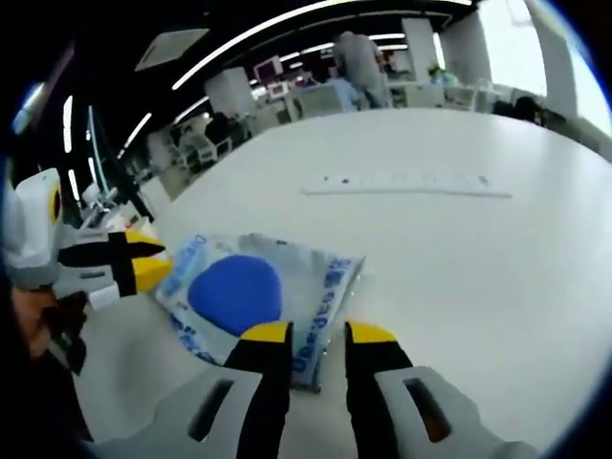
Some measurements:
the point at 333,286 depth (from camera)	13.6 cm.
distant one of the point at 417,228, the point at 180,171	The point at 180,171.
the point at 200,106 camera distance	419.3 cm.
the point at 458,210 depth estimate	17.6 cm.
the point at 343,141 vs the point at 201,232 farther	The point at 343,141.
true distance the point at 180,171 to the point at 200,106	219.0 cm.
